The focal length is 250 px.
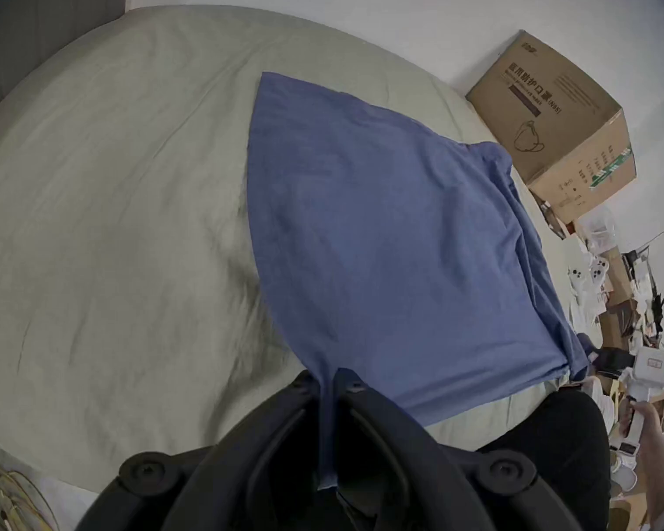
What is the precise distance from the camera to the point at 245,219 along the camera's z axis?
19.2 cm

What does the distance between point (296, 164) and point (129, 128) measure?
19.3 centimetres

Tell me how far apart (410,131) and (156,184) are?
35.4cm

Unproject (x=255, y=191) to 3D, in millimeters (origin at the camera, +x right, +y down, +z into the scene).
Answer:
(-66, -65, 205)

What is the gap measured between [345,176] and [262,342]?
0.184 m

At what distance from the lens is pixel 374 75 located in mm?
473

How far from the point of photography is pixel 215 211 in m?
0.184

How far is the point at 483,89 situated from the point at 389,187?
3.588ft

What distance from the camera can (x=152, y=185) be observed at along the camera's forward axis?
0.170 m

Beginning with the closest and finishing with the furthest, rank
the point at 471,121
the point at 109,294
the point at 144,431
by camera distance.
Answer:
1. the point at 144,431
2. the point at 109,294
3. the point at 471,121

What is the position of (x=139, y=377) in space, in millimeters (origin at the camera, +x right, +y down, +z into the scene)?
(-122, 71, 116)

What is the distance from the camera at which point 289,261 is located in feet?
0.616

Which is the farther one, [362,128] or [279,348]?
[362,128]

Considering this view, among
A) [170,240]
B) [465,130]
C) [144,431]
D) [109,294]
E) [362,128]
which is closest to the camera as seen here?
[144,431]

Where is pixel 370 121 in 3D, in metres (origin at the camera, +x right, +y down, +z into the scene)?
(0.057, -0.207, 0.319)

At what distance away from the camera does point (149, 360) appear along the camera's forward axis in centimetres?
12.4

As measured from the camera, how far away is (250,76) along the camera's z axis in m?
0.289

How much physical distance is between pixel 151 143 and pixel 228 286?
0.565 ft

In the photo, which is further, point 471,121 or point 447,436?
point 471,121

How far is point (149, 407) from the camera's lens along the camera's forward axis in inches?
4.38

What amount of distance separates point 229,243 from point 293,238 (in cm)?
5.1

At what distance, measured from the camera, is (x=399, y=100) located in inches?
17.60

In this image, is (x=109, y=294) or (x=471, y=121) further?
(x=471, y=121)
